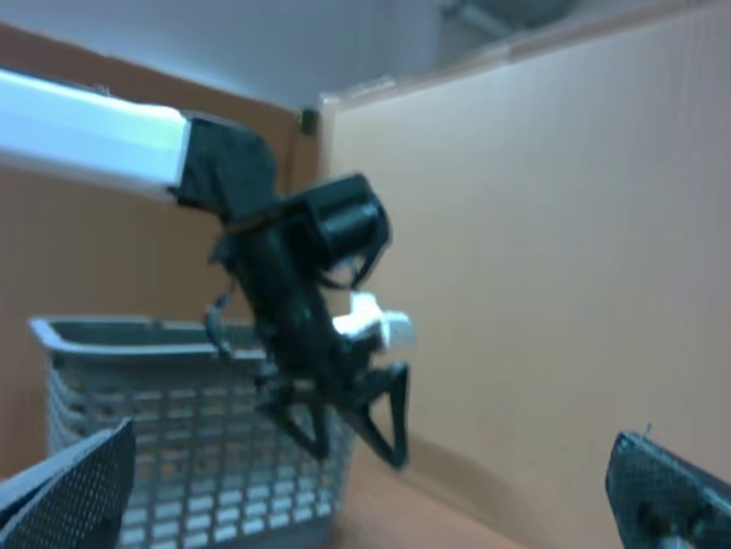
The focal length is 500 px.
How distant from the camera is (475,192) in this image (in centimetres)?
82.7

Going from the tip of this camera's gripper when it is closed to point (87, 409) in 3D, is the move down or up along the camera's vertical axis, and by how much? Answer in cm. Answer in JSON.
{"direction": "down", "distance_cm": 9.8}

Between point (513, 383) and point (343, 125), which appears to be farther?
point (343, 125)

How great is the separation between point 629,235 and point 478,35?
116.42 inches

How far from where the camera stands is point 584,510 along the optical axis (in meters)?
0.671

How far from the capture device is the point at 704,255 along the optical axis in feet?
1.881

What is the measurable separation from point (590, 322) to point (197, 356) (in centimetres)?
51.1

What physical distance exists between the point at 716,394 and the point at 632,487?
60.4 centimetres

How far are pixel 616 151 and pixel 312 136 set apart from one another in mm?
644

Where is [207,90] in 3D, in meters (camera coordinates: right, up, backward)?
(-0.302, 0.352, -0.947)

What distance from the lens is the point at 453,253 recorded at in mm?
862

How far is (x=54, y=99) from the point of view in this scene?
314 mm

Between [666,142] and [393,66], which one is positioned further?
[393,66]

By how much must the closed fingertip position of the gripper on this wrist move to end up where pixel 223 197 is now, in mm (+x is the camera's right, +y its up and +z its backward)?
(-101, 89, -253)

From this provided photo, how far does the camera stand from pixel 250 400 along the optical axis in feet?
1.920

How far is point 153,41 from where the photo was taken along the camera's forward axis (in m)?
1.990

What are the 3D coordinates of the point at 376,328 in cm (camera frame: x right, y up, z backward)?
(1.0, -4.4, -40.8)

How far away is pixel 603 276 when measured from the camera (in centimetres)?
66.2

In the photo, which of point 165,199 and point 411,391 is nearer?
point 165,199

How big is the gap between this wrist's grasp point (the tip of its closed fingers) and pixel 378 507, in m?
0.801

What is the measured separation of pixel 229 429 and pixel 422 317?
44.5cm

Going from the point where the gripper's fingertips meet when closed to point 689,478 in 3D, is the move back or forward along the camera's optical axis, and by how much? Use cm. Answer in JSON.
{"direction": "back", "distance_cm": 2.3}

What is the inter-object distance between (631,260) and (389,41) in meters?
2.477

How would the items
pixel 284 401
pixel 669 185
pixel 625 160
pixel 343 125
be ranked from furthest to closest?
1. pixel 343 125
2. pixel 625 160
3. pixel 669 185
4. pixel 284 401

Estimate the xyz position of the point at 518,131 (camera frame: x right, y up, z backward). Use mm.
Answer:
(240, 223, -767)

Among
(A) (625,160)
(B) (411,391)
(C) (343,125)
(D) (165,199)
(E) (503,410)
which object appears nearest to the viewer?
(D) (165,199)

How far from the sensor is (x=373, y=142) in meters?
1.022
